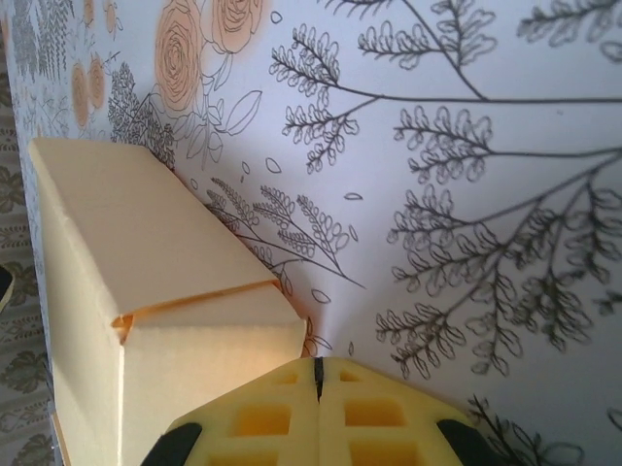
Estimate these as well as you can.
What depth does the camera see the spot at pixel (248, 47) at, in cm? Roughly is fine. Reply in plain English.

The depth of the spot at pixel (248, 47) is 10 centimeters.

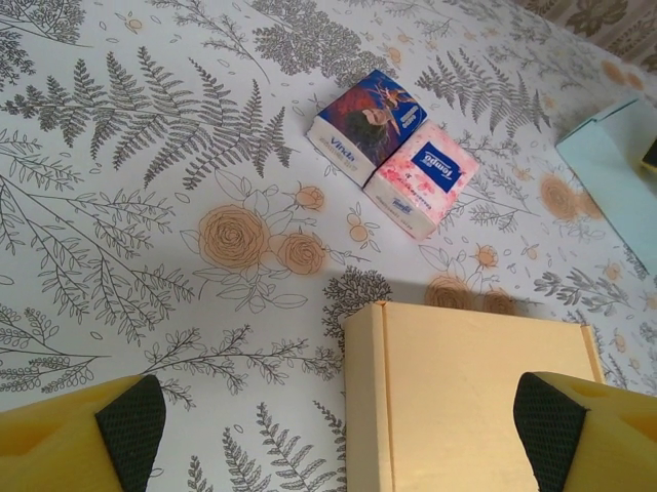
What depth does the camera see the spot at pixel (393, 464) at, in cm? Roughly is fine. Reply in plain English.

The depth of the spot at pixel (393, 464) is 17 centimeters.

